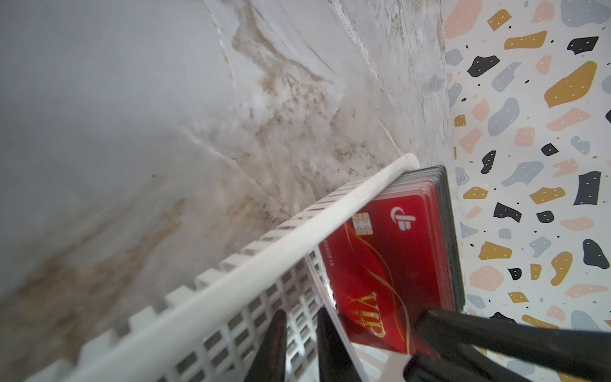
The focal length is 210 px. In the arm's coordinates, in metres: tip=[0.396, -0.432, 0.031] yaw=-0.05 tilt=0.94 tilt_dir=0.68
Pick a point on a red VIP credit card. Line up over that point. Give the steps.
Red VIP credit card: pixel (385, 256)
Spot straight below the gripper: (289, 314)
Offset right in the picture ≈ 0.028 m
Offset up in the picture ≈ 0.025 m
Picture right, in the arm's axes = (cos(yaw), sin(yaw)) = (cos(-0.05), sin(-0.05)) = (0.999, -0.050)
Picture up, in the arm's axes = (-sin(yaw), cos(yaw)) = (0.050, 0.999)
Move = offset right × picture right + offset up × picture up = 0.028 × (0.999, -0.050) + 0.025 × (0.050, 0.999) = (0.029, 0.024) m
Goal = tip + move = (0.396, -0.432) + (0.029, 0.024) = (0.425, -0.408) m
Length of the move = √(0.029² + 0.024²) = 0.038 m
Lined up already (within 0.02 m)? 0.038 ≥ 0.02, so no
